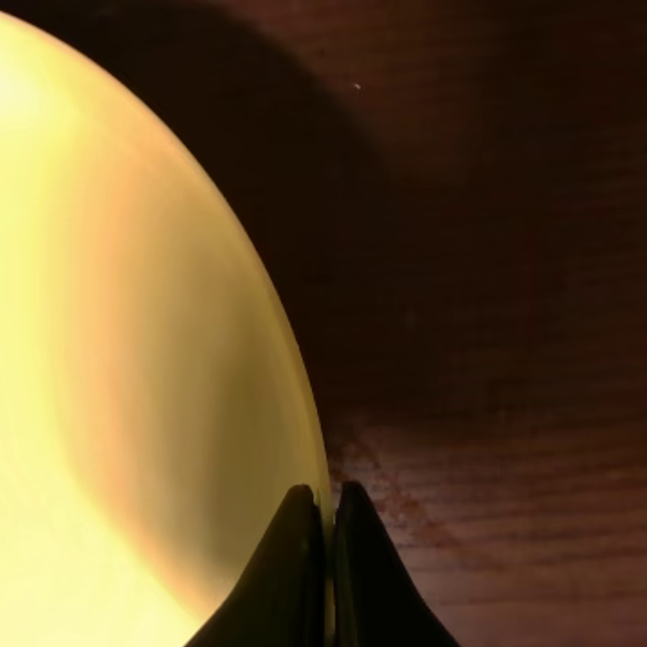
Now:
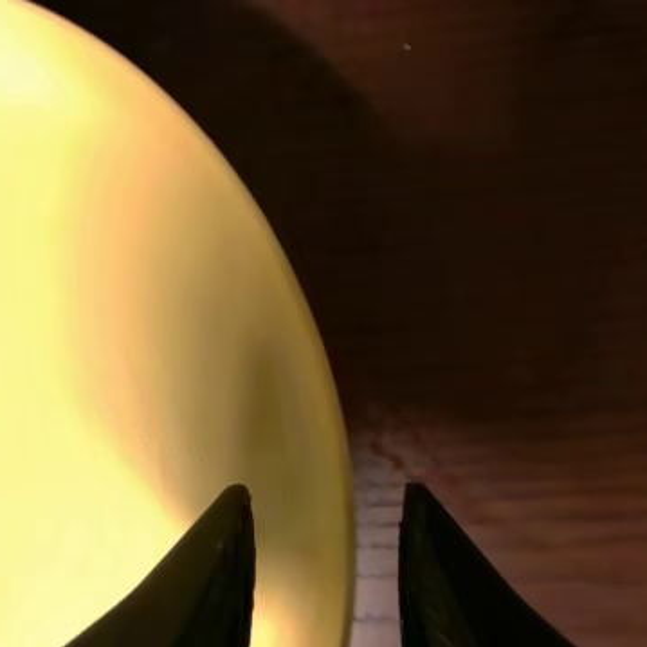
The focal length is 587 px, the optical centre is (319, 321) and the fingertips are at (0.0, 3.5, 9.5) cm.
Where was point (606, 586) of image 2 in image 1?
[562, 604]
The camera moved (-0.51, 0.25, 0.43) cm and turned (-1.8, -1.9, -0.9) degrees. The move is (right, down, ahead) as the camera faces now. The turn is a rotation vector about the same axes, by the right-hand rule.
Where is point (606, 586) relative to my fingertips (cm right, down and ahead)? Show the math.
In image 1: (562, 604)
Lens distortion: small
With the camera's turn undone = (562, 604) rotated by (1.8, 1.9, 0.9) degrees = (577, 589)
Disparity in x = 577 − 606 = -29 px
Pixels from centre = 577 − 319 = 258 px
Depth = (focal length × move right − pixels from centre × move ahead) ÷ disparity = (587 × (-0.51) − 258 × 0.43) ÷ (-29) = (-299.37 − 110.94) ÷ (-29) = -410.31 ÷ (-29) = 14.1 cm
Right of the camera = (x − centre x) × depth ÷ focal length = (606 − 319) × 14.1 ÷ 587 = 6.9 cm
Down from the camera = (y − centre y) × depth ÷ focal length = (586 − 321) × 14.1 ÷ 587 = 6.4 cm
Offset = (right, down, depth) − fingertips = (6.9, 6.4, 14.1) − (0.0, 3.5, 9.5) = (6.9, 2.9, 4.6) cm
Between the fingers? no
